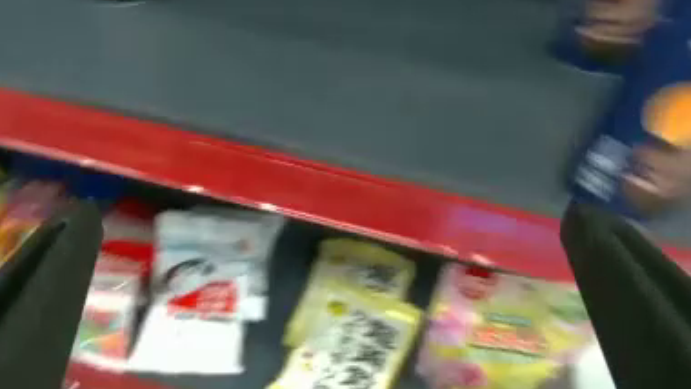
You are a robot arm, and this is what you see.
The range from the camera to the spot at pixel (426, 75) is 18.9 inches.
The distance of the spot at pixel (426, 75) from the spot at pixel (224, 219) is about 16.7 inches.
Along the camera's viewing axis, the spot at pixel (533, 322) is 25.3 inches out.
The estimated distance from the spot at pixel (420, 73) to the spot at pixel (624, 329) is 15.5 inches.
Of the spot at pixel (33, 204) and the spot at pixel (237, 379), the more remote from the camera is the spot at pixel (33, 204).
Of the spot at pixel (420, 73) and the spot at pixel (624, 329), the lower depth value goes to the spot at pixel (624, 329).
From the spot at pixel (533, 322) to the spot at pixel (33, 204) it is 26.8 inches.
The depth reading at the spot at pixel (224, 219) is 32.1 inches.
